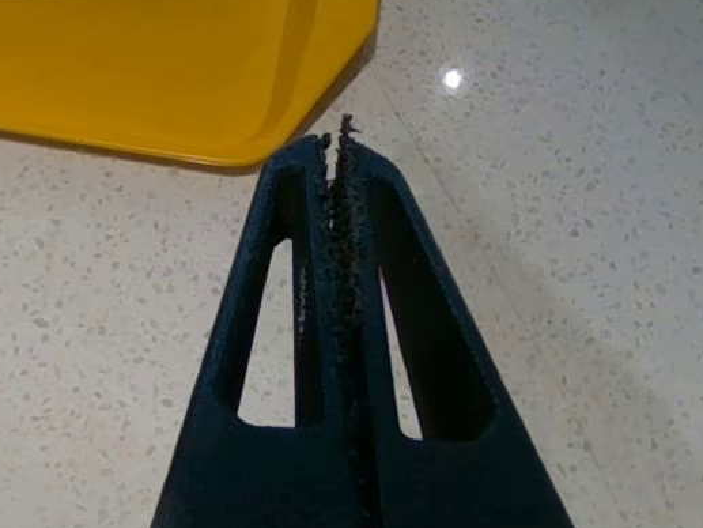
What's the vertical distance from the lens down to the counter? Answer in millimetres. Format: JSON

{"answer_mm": 312}

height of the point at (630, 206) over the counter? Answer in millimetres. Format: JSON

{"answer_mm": 0}

